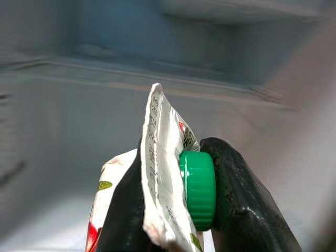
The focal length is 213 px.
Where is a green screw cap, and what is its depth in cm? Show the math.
Location: (199, 190)
Endpoints: (193, 151), (208, 229)
Span in the image = √((208 − 193)² + (229 − 151)²) = 79 px
Actual span ≈ 2.6 cm
Distance = focal length × actual span ÷ span in the image = 213 × 2.6 ÷ 79 = 7.0 cm
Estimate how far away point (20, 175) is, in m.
0.290
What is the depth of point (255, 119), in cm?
31.8
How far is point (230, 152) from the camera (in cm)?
7.4
